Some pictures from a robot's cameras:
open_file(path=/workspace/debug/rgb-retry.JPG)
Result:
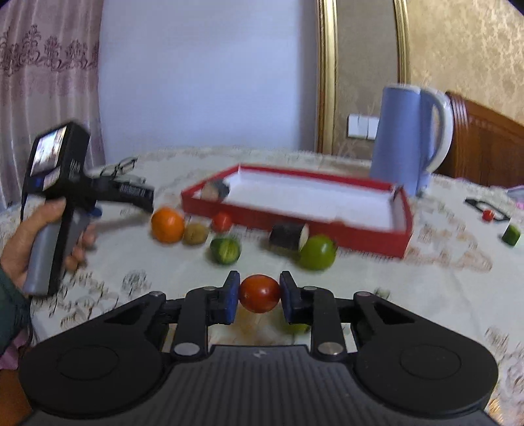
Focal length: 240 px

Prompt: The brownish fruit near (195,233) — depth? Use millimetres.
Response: 274

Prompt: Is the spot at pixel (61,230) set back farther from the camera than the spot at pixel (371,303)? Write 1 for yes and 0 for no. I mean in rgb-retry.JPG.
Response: 1

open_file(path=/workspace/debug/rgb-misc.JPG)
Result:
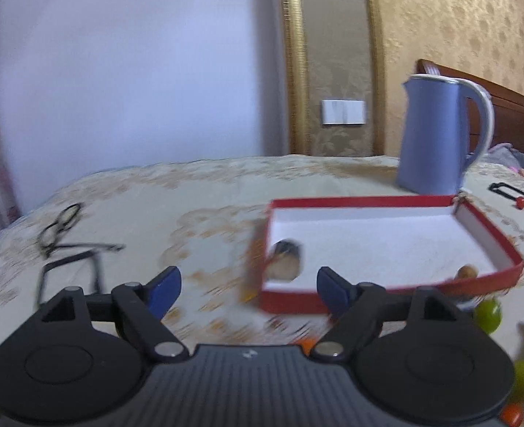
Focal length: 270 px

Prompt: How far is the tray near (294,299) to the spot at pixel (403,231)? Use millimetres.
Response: 214

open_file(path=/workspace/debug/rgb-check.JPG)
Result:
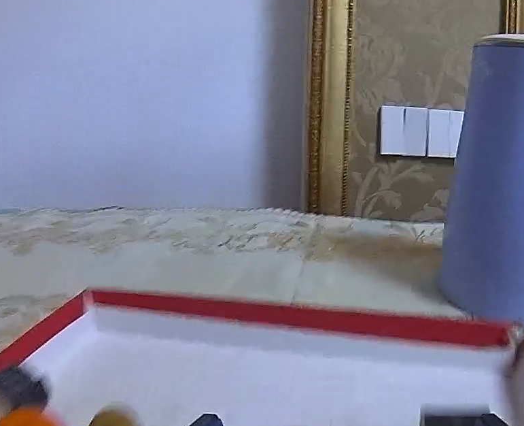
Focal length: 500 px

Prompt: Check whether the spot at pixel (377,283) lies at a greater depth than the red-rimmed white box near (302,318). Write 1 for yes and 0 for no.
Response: 1

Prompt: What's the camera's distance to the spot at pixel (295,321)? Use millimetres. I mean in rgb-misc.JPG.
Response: 231

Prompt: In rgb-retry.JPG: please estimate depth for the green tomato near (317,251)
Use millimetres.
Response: 231

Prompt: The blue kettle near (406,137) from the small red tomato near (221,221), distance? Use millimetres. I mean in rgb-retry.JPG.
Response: 399

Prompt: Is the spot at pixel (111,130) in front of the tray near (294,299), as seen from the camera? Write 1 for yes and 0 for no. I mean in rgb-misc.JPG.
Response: 0

